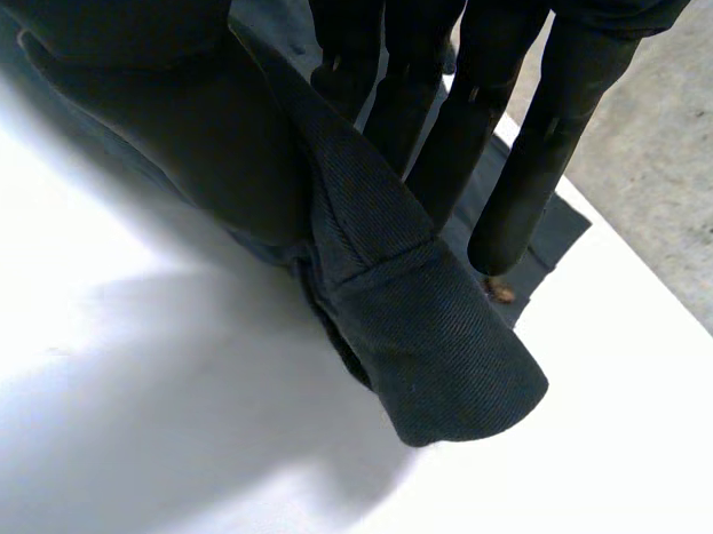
So is the cloth at pixel <429, 332> further from the camera than 8 inches, would you say? Reply YES or NO.
NO
Need depth of point <141, 503> from the camera.
4.5 inches
closer one? point <697, 323> / point <424, 494>
point <424, 494>
Seen from the camera, which is farther off, point <609, 130> or point <559, 347>?
point <609, 130>
Tell me if point <393, 449> is nearer to the camera than 20 inches. Reply YES or NO.
YES
If you measured straight from point <393, 449> to point <559, 347> with a ruler, what would you get?
6.4 inches
Tell me how far into the scene point <564, 511> sits, measured from the camera.
7.5 inches
